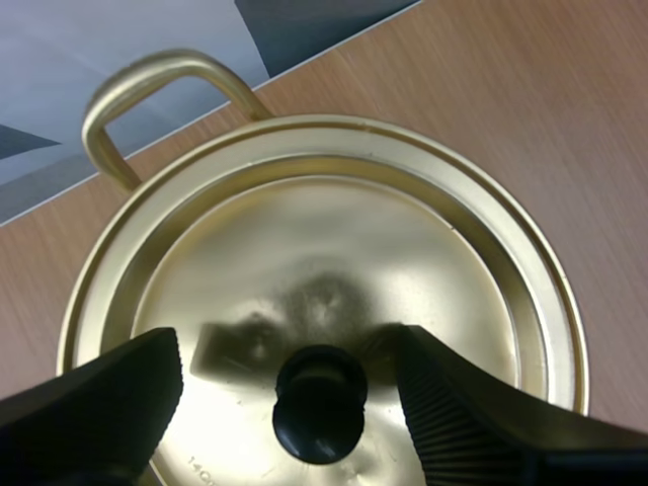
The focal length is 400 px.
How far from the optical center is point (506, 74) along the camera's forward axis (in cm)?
20.0

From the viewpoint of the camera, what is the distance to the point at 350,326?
0.140 m

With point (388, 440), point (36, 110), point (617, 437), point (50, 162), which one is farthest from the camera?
point (50, 162)

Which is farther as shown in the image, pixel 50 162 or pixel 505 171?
pixel 50 162

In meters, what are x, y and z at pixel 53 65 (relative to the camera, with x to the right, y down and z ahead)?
(-0.117, -0.075, 0.164)

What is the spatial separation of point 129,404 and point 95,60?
5.72 inches

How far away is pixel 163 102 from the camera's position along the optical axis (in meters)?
0.200

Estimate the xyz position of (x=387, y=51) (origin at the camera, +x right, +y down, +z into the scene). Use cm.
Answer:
(2.9, -9.8, 20.1)

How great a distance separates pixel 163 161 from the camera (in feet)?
0.658

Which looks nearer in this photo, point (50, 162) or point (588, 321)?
point (588, 321)

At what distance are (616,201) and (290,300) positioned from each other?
173mm

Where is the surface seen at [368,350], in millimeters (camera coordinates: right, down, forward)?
(13, 38, 139)

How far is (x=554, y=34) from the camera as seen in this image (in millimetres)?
199

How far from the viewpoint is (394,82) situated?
201 millimetres

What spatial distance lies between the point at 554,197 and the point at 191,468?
0.660ft

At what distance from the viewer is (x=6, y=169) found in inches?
9.18

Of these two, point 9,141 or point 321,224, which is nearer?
point 321,224

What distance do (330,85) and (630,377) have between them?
8.30 inches

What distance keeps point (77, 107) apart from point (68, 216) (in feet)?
0.184

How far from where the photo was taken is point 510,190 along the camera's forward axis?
199 mm

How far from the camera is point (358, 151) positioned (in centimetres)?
13.2

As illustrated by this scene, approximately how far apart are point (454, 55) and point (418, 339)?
15.5 centimetres

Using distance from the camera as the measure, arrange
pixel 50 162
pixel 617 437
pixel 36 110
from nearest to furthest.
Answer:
pixel 617 437, pixel 36 110, pixel 50 162
